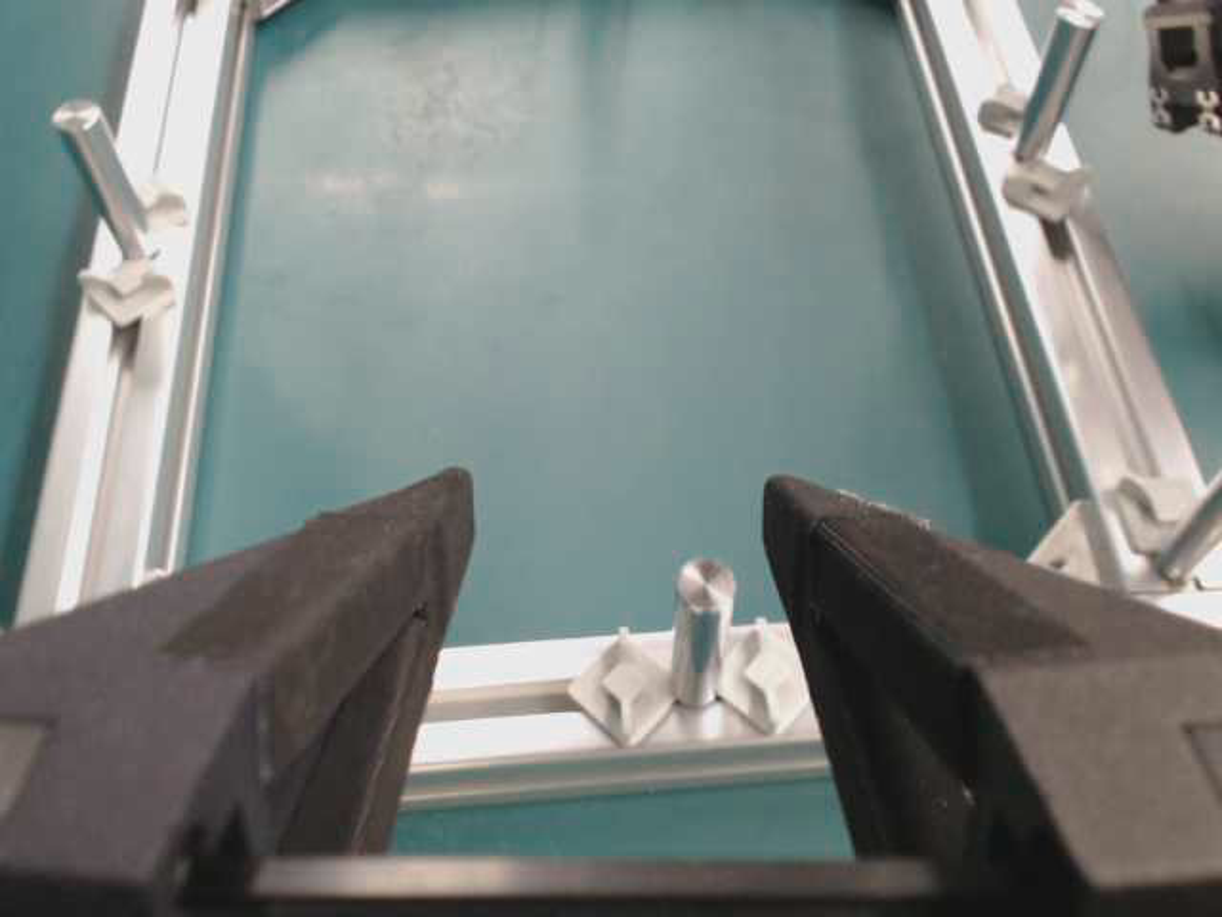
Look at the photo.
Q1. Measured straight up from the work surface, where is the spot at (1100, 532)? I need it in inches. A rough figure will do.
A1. 1

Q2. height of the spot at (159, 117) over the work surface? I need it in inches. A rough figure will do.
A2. 1

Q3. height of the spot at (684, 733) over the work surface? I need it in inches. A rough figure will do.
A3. 1

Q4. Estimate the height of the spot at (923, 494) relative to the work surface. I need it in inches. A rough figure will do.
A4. 0

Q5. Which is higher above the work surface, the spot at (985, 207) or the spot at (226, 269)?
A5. spot at (985, 207)

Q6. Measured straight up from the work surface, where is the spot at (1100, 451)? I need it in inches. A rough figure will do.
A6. 1

